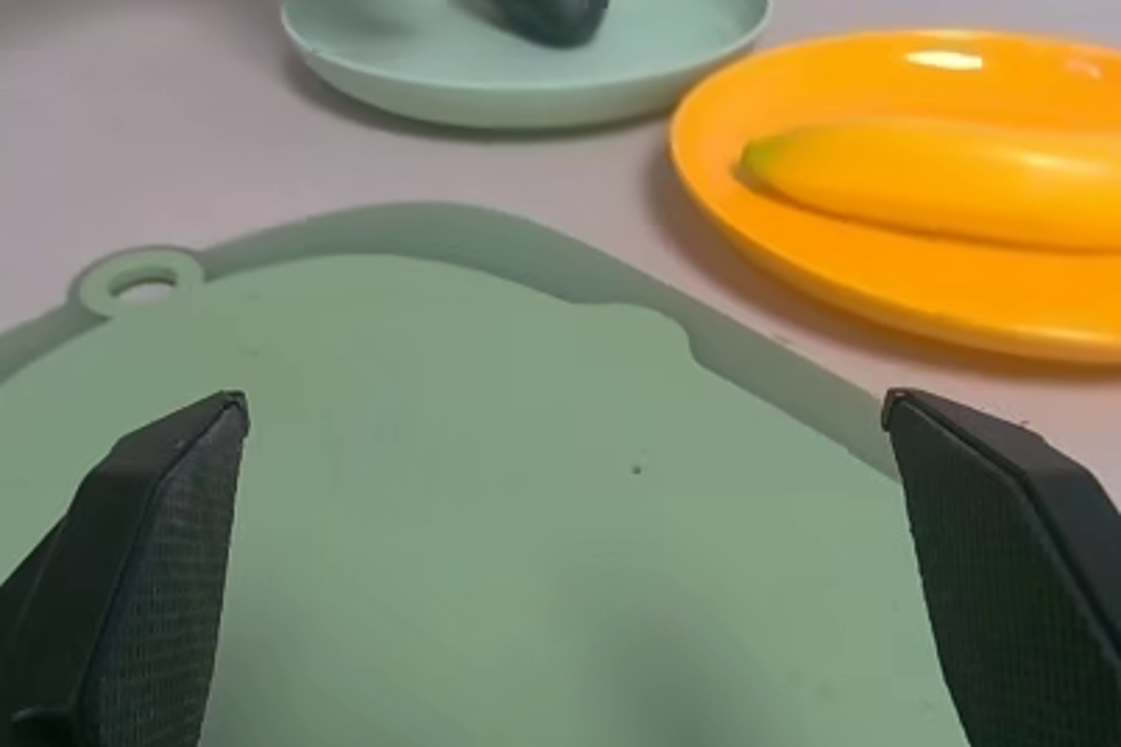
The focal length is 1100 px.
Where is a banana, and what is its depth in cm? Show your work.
Pixel: (932, 176)
Endpoints: (1010, 128), (1011, 242)
Size in the image = √((1011 − 1010)² + (242 − 128)²) = 114 px
Physical size ≈ 3.3 cm
Depth = focal length × physical size ÷ size in the image = 1100 × 3.3 ÷ 114 = 31.8 cm
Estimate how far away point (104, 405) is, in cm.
27.6
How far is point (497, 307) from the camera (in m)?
0.31
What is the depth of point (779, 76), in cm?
39.6
